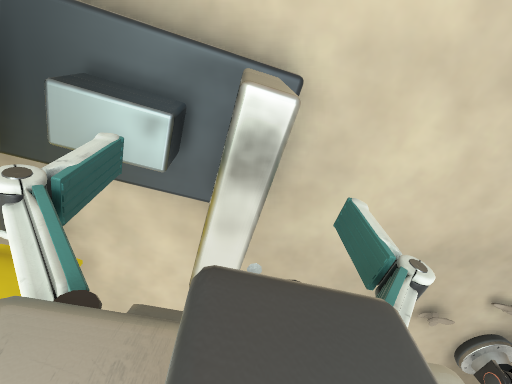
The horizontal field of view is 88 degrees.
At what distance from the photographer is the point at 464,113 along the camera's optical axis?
0.940 ft

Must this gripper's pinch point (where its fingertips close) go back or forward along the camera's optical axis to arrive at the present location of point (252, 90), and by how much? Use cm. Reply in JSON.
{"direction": "back", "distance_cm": 5.3}

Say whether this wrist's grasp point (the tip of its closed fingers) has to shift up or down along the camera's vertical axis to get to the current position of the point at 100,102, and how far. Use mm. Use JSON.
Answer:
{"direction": "up", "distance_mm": 59}

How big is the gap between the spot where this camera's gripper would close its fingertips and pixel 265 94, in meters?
0.07

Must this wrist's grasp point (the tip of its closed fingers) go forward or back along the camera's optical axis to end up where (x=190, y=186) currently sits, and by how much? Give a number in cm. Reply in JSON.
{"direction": "forward", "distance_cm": 10.5}

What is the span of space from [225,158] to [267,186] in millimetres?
27

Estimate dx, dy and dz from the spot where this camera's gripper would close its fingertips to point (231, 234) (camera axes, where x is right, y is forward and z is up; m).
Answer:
(-0.004, -0.016, -0.030)

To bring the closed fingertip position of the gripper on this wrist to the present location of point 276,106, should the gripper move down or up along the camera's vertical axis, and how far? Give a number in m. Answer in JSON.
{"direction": "up", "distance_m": 0.035}

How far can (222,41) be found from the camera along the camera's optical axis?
24.8 centimetres

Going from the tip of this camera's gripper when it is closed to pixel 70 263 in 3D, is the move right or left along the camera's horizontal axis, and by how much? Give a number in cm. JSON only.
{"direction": "left", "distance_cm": 4.1}

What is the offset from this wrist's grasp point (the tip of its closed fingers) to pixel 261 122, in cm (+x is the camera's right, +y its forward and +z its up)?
(1.4, -4.7, 2.8)

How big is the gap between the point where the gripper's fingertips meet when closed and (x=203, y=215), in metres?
0.18

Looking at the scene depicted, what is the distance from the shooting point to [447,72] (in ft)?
0.87

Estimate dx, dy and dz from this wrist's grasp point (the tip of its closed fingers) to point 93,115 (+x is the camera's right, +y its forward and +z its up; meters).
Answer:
(-0.107, 0.020, 0.051)

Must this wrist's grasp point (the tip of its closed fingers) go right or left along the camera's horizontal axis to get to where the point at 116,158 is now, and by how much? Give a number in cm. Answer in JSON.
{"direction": "left", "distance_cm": 6.8}

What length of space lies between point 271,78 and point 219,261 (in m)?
0.12

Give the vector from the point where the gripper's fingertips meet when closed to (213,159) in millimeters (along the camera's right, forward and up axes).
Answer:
(-31, 92, 28)

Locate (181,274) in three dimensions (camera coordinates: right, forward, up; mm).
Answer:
(-109, 388, -121)

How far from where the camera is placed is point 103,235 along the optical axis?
35.1cm

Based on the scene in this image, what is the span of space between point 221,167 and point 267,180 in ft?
0.08
